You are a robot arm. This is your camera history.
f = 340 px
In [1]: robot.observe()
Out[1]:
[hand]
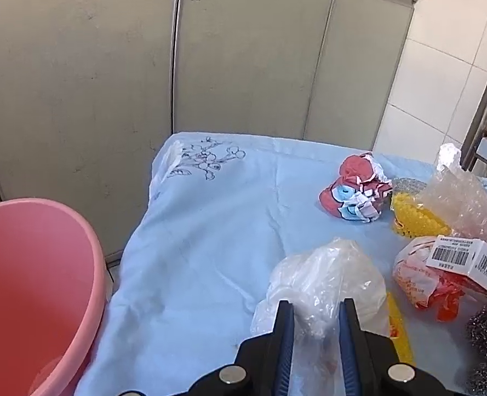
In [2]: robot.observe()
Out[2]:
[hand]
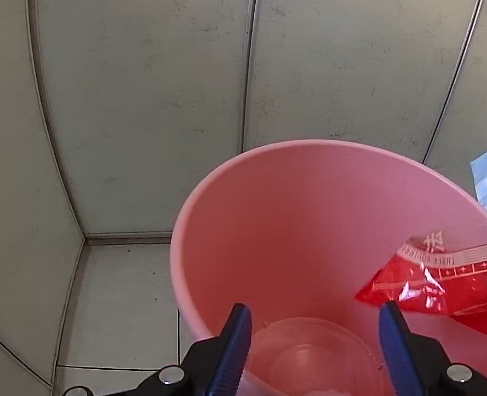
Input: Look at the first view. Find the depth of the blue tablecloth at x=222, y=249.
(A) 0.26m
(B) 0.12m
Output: (A) 0.26m
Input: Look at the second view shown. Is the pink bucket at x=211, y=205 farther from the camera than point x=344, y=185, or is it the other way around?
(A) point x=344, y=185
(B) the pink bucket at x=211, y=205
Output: (A) point x=344, y=185
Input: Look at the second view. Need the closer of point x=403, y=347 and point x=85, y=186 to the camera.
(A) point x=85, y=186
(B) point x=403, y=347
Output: (B) point x=403, y=347
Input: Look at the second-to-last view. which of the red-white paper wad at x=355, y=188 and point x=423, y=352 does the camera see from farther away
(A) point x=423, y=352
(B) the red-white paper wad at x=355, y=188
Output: (B) the red-white paper wad at x=355, y=188
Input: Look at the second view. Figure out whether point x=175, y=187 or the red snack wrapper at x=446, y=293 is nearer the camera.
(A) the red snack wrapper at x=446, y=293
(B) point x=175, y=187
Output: (A) the red snack wrapper at x=446, y=293
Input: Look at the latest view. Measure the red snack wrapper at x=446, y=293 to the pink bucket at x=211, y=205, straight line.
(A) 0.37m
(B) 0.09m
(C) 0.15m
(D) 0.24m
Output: (C) 0.15m
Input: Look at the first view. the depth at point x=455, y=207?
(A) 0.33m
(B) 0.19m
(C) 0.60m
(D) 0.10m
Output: (B) 0.19m
